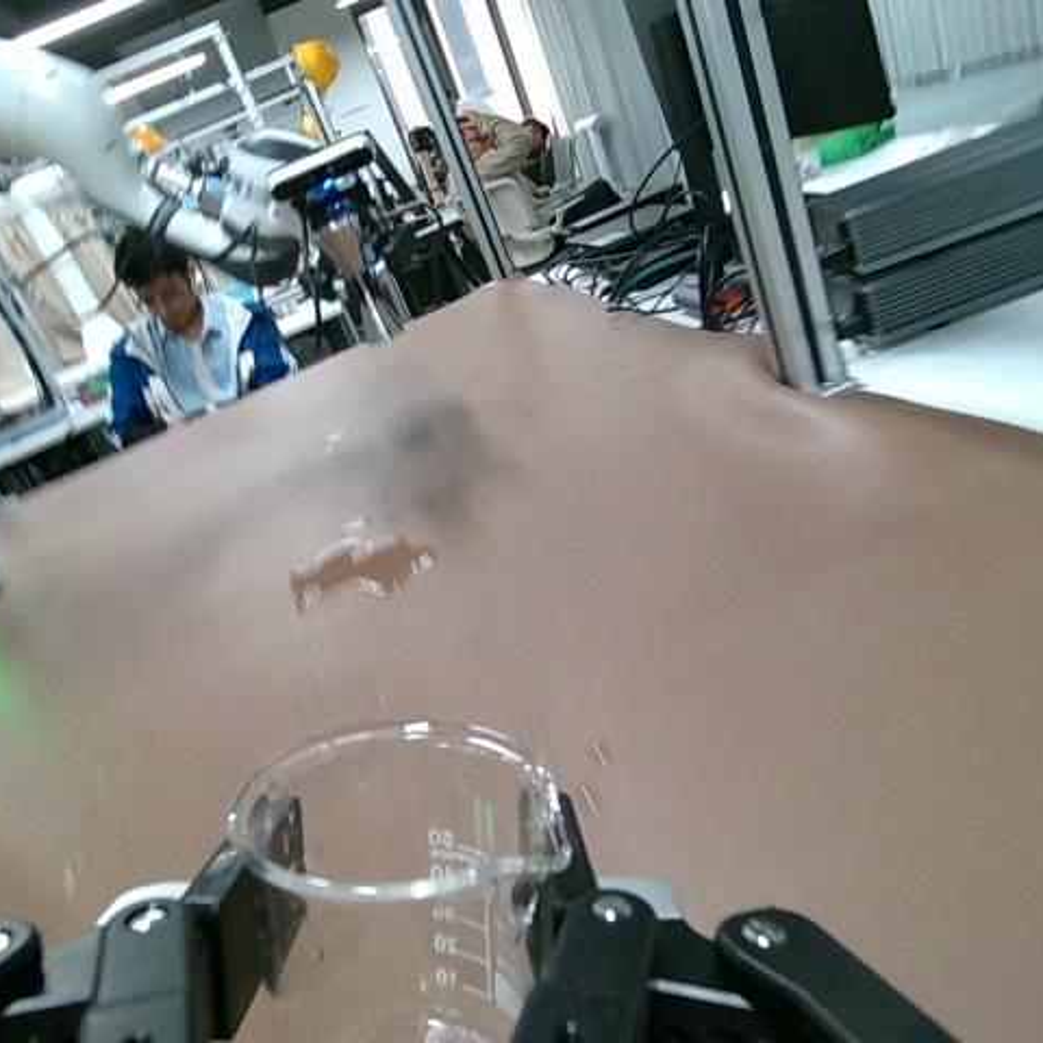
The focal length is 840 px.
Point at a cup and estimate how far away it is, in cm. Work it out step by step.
Pixel: (407, 896)
Edges: (266, 882), (542, 882)
Apparent size = 542 - 266 = 276 px
Actual size ≈ 4.1 cm
Depth = focal length × actual size / apparent size = 840 × 4.1 / 276 = 12.5 cm
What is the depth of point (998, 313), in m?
0.696
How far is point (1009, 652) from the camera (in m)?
0.362
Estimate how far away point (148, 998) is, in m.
0.092
